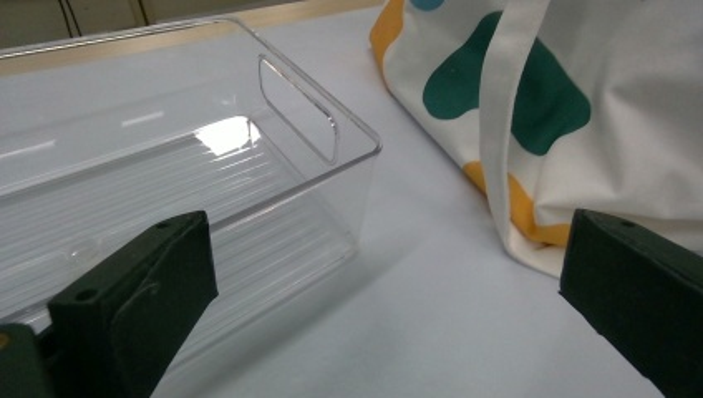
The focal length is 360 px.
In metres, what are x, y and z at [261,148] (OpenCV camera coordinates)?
(-0.066, -0.037, 0.263)

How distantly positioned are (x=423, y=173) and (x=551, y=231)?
9.3 cm

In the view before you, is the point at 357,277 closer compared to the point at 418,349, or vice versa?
the point at 418,349

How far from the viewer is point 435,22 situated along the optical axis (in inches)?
10.76

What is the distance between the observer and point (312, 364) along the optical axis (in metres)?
0.17

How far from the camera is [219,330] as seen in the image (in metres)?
0.18

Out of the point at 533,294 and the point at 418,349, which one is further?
the point at 533,294

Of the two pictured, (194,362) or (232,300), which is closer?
(194,362)

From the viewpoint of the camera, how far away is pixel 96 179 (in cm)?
22.8

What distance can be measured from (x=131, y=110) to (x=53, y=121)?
0.05 meters

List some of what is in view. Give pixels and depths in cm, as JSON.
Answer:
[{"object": "bin", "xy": [166, 191], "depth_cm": 22.8}, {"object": "bag", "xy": [572, 106], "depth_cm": 22.9}]

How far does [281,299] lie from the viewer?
0.624 ft

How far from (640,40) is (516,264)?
0.463ft

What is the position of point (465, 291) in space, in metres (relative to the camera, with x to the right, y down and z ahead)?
(0.064, 0.052, 0.205)

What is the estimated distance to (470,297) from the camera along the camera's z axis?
7.95 inches

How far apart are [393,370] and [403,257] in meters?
0.06

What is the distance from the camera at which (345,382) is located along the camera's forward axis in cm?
16.8

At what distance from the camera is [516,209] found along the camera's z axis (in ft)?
0.73
